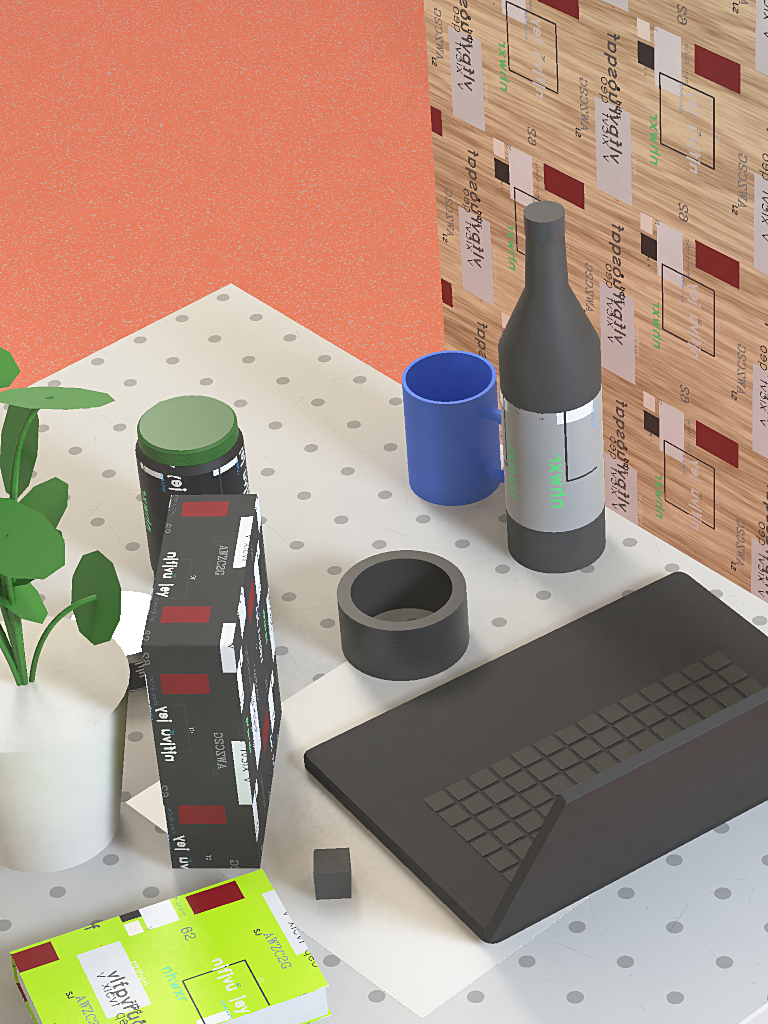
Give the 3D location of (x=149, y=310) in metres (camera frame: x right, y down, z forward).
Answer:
(-0.306, -0.263, 4.111)

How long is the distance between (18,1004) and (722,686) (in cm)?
56.0

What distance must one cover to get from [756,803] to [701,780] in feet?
0.488

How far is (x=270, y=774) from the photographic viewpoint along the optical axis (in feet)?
7.328

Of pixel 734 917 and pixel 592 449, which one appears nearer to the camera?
pixel 734 917

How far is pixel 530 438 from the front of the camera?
2.344m

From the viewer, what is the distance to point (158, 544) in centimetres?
239.8

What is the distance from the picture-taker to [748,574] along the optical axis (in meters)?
2.809

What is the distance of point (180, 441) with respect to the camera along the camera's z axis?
7.696 feet

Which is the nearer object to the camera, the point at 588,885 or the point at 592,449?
the point at 588,885

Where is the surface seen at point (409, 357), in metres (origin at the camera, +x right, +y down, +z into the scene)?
(0.032, -0.195, 3.985)

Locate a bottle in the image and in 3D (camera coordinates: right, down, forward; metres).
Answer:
(551, 411), at (0.124, -0.074, 2.324)

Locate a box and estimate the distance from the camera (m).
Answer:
[213,681], 2.072 m

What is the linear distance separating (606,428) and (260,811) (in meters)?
0.810

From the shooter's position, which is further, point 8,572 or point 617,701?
point 617,701

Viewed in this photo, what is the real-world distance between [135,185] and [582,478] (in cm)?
210.5

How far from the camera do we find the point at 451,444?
2.457 metres

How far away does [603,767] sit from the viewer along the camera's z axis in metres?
2.214

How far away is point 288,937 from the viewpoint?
2.077m
